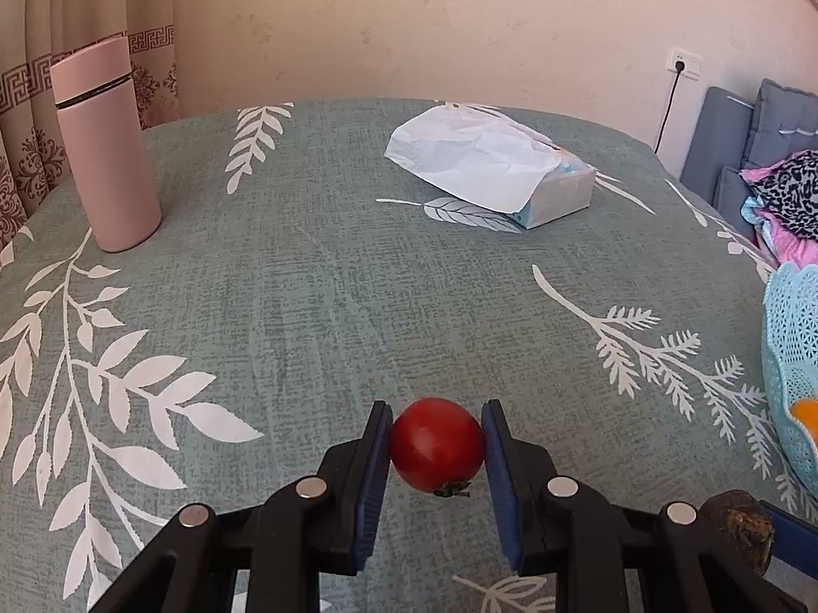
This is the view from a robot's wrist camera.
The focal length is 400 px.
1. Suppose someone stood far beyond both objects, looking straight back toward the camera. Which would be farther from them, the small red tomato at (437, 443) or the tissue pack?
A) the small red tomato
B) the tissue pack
A)
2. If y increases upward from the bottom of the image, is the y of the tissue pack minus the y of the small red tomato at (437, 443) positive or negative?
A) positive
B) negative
A)
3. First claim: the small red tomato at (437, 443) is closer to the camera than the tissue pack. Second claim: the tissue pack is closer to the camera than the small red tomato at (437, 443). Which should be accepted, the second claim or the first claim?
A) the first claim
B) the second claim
A)
